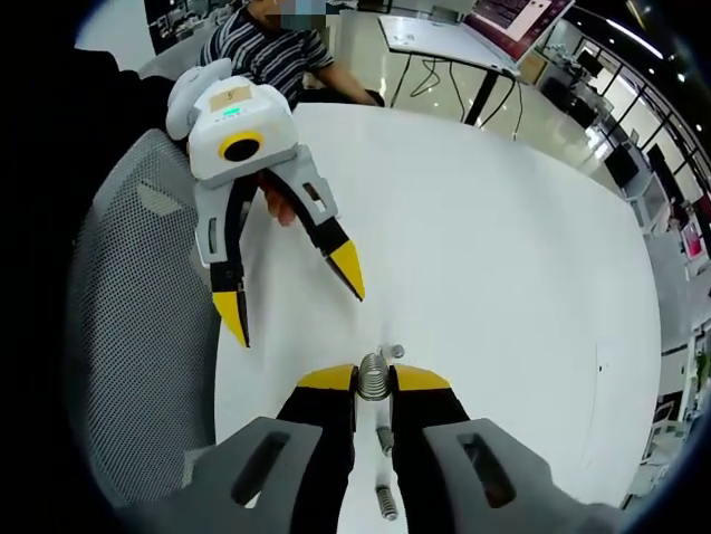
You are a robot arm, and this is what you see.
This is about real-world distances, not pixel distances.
A straight line from the spot at (319,265) to the spot at (210,266) would be 130 mm long.
The depth at the spot at (210,266) is 151 mm.
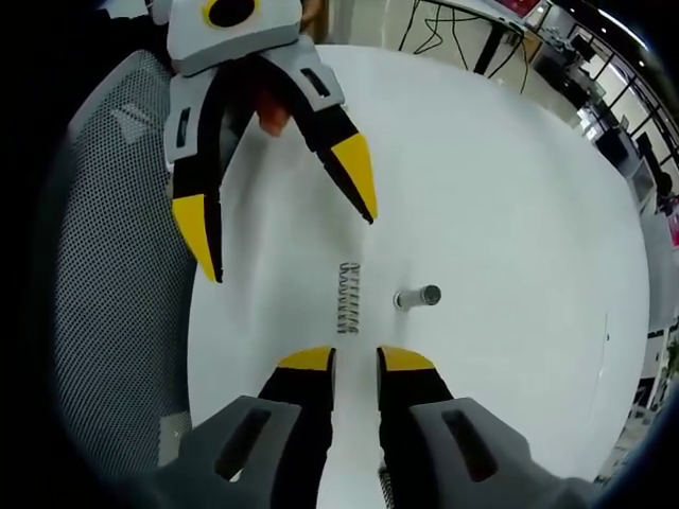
A straight line from the spot at (301,92) to the spot at (406,274) would be 147 mm long.
The depth at the spot at (398,130) is 216 mm.
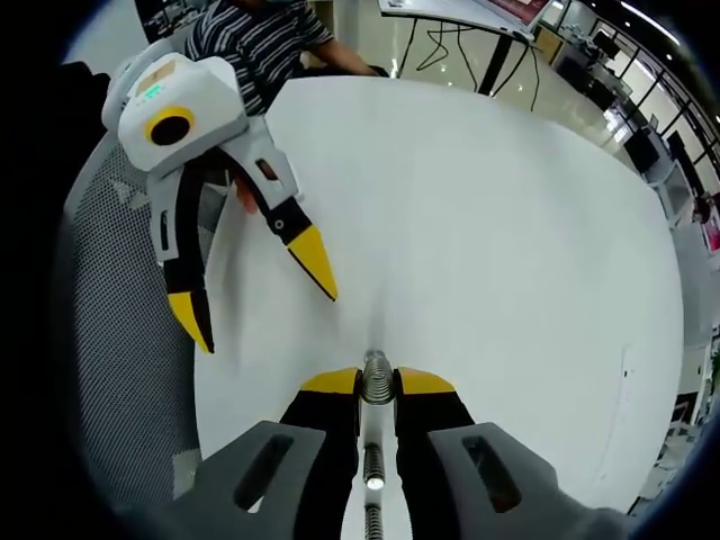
A straight line from the spot at (356,95) to the spot at (181,386) would be 459 mm long.
The depth at the spot at (467,375) is 184 mm.
